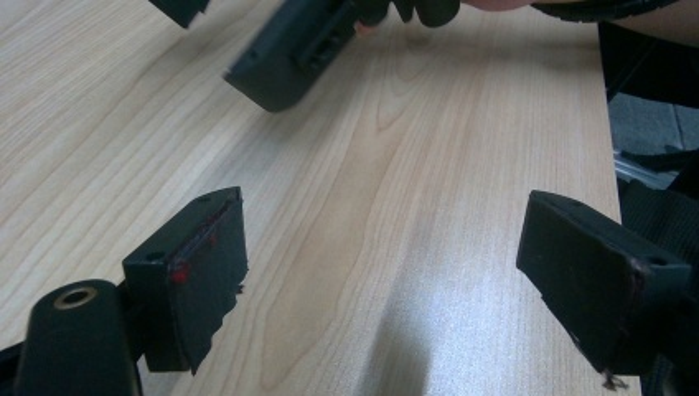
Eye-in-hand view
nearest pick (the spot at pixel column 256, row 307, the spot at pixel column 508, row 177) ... the spot at pixel column 256, row 307
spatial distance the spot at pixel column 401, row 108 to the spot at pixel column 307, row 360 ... 14cm
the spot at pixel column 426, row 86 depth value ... 21cm
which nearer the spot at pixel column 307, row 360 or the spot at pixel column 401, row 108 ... the spot at pixel column 307, row 360
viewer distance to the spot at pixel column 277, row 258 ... 14cm
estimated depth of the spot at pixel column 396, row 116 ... 20cm
